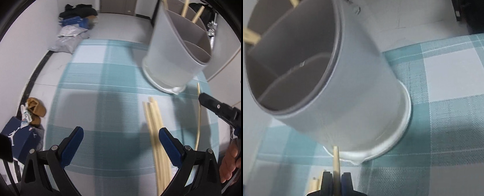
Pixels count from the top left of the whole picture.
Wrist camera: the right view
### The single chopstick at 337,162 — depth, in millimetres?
127 mm

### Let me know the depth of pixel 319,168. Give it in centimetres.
19.8 cm

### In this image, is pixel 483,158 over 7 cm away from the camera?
Yes

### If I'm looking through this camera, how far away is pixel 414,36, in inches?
38.0 in

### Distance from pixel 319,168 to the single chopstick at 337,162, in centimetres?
8.6 cm

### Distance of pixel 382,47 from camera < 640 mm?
No

